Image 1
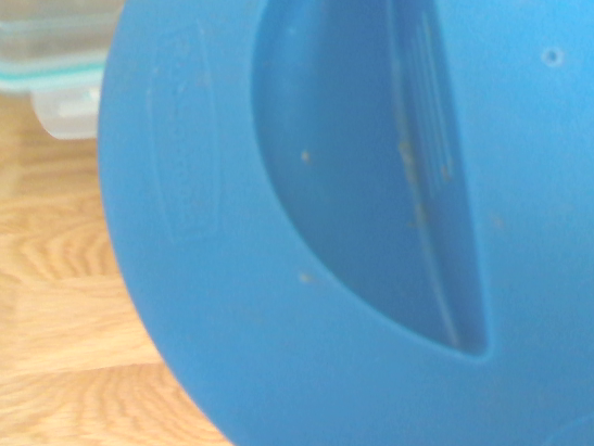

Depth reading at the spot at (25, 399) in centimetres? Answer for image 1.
Maybe 35.5cm.
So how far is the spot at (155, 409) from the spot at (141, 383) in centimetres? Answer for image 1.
Looks like 1.6cm.
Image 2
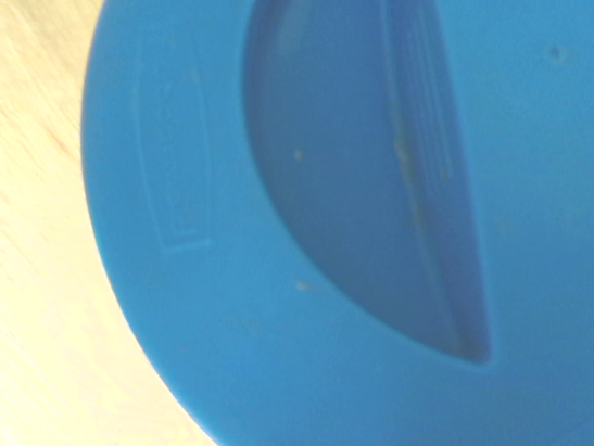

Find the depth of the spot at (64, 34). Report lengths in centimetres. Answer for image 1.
Estimated at 35.0cm.
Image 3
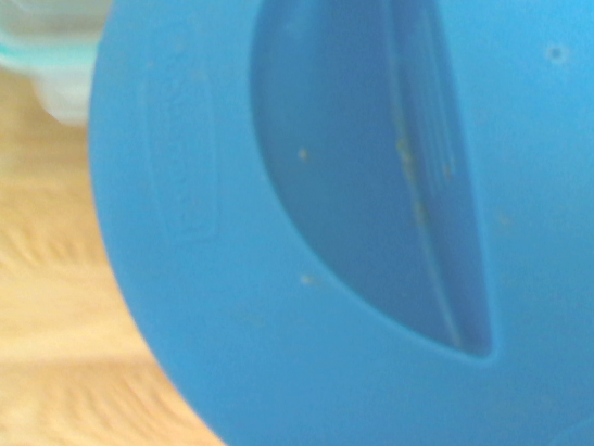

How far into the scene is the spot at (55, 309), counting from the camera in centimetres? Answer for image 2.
39.5cm or so.
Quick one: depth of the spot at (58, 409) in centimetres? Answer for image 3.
32.7cm.
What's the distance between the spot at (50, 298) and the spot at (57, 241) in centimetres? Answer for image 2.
Straight line: 4.5cm.
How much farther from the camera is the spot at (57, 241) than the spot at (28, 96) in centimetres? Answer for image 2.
Just about 5.6cm.
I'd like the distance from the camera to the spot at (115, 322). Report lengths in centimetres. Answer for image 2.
41.4cm.
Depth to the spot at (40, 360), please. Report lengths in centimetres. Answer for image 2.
The spot at (40, 360) sits about 42.1cm away.
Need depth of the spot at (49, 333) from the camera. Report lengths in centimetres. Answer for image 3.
The depth is 33.8cm.
